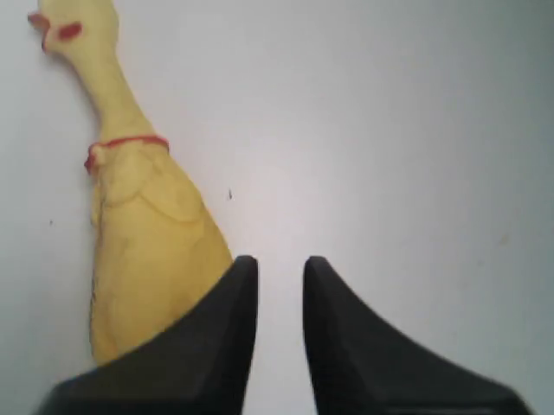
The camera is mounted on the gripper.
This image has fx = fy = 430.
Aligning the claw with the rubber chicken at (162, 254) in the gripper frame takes 6 centimetres to the left and 4 centimetres down.
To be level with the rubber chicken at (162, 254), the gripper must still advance 10 centimetres.
